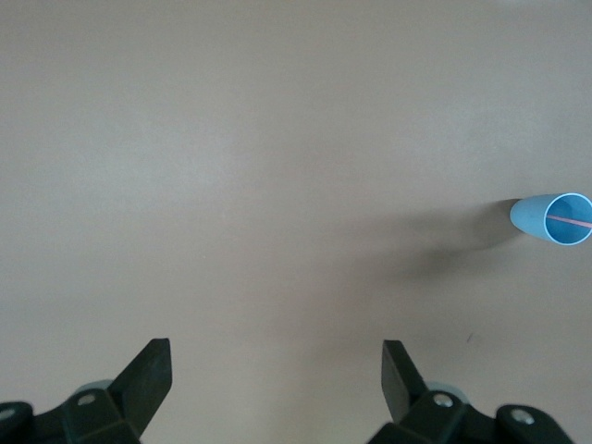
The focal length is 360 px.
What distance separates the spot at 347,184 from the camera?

61.1 cm.

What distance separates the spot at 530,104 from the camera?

60.4 cm.

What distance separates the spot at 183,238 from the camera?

61.4 cm.

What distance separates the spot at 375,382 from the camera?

65.0 cm.

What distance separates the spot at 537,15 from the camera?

59.0 cm.

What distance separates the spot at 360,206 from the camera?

61.6 cm.

